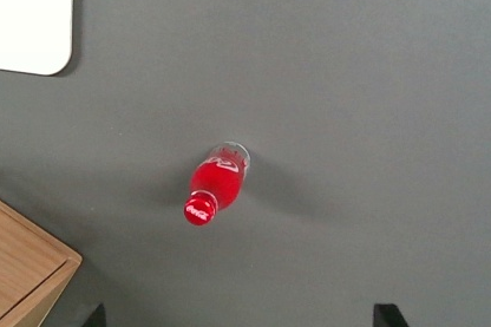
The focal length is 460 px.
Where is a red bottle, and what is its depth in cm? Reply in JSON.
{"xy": [216, 181], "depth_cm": 46.0}
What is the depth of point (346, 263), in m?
0.620
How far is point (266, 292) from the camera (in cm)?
63.7
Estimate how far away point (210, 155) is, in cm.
53.8
